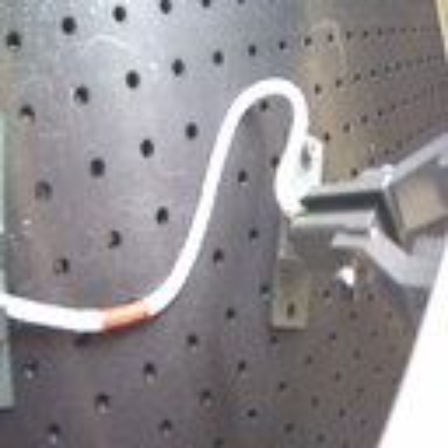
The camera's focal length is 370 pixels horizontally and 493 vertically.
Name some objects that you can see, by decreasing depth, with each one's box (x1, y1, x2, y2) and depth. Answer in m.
- metal bracket: [270, 136, 322, 329]; 0.216 m
- metal plate: [0, 0, 448, 448]; 0.156 m

